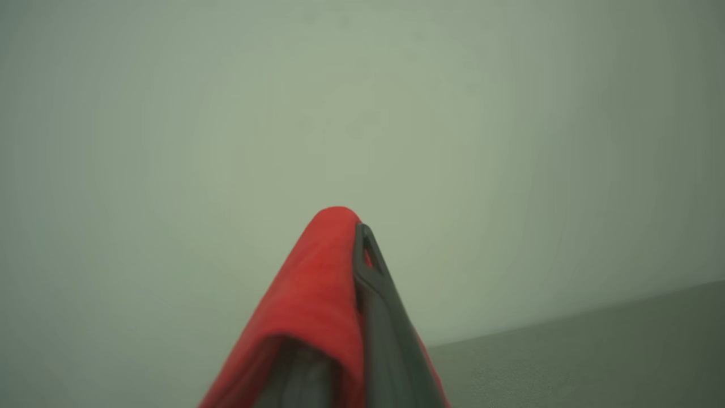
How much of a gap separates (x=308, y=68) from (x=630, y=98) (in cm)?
70.3

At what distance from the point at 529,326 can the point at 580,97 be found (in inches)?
19.66

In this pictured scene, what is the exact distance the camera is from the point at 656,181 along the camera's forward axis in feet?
2.076

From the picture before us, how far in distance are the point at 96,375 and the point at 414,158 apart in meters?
0.828

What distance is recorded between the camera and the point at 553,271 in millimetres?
641

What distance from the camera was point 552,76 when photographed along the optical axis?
0.558 m

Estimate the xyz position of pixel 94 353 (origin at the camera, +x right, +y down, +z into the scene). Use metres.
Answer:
(-0.579, 0.266, 0.566)

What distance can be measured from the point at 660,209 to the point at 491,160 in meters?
0.473

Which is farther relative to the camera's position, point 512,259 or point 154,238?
point 512,259

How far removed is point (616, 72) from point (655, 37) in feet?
0.284

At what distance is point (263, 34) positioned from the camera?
48.2 cm

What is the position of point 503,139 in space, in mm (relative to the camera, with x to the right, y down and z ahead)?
(288, -186, 576)

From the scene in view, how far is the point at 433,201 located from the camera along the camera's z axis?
587 mm

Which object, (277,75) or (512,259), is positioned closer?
(277,75)

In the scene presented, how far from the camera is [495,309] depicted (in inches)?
25.43

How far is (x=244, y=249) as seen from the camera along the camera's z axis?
56.5 centimetres

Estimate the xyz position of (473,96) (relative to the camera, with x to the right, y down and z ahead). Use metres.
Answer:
(0.218, -0.263, 0.550)

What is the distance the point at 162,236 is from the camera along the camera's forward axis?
543mm

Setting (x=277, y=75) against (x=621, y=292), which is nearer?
(x=277, y=75)

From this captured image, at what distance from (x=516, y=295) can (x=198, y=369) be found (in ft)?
2.411

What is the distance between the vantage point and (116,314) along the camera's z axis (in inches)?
22.04
